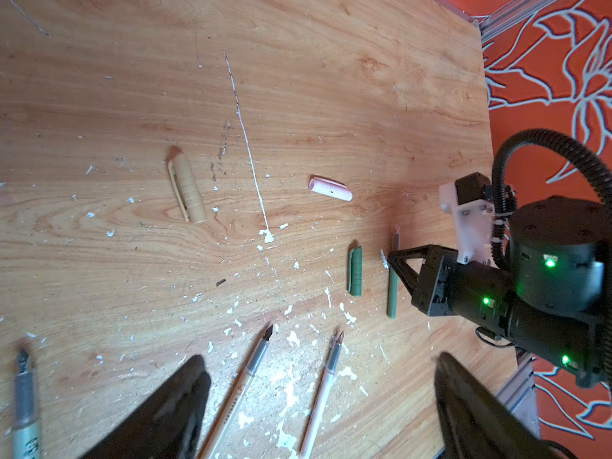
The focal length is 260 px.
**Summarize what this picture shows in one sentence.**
A black robot arm reaches over a scuffed wooden table scattered with pens and caps.

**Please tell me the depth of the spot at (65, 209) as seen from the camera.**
Around 193 mm

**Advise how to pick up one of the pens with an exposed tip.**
Grip the barrel, avoiding the tip.

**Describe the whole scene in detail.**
Several pens with exposed tips and a few loose caps in tan, pink and green lie on a worn wooden surface marked with scratches and white flecks. On the right, a black robot arm with glowing green lights reaches over the table. Behind it is a red-orange surface with pale, flower-like line patterns.

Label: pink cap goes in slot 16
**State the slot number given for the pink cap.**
The pink cap goes in slot 16.

